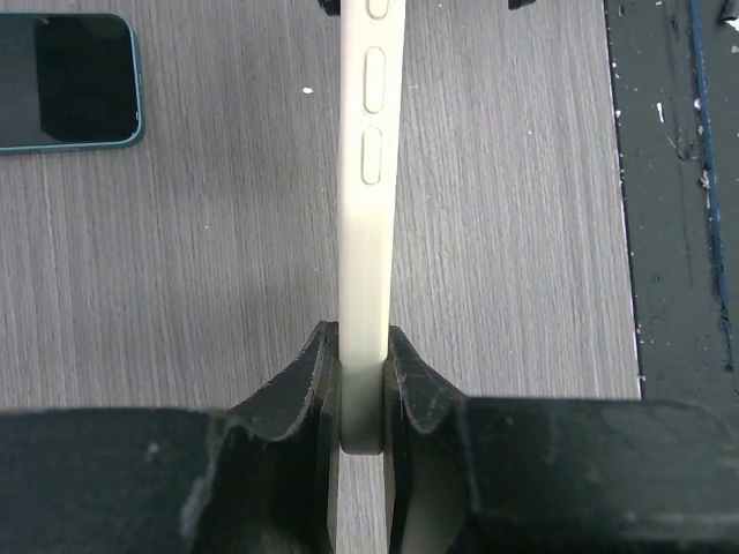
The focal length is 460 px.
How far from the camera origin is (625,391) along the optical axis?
27.6cm

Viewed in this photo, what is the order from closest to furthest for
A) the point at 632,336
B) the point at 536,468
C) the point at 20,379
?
the point at 536,468 → the point at 20,379 → the point at 632,336

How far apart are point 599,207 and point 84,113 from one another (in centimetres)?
29.7

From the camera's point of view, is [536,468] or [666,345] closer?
[536,468]

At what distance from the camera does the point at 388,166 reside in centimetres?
9.5

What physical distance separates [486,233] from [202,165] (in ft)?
0.543

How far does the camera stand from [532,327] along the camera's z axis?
0.270m

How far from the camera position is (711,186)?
0.286 metres

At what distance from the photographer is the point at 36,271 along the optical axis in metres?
0.234

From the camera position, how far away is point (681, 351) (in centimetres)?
28.1

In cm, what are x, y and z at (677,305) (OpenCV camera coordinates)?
(19.2, 1.6, 28.2)

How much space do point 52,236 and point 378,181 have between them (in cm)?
21.9

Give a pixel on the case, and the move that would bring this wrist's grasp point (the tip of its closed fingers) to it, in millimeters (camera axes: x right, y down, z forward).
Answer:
[367,173], offset (3, -41, -54)

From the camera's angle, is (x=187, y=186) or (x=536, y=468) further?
(x=187, y=186)

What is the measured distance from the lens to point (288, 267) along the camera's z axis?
25.2cm

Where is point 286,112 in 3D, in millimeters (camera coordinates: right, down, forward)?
(-47, -94, 255)

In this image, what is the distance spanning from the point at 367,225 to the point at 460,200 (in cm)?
17.8

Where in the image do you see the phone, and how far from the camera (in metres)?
[71,81], 0.234 metres

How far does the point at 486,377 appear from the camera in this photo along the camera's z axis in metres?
0.265
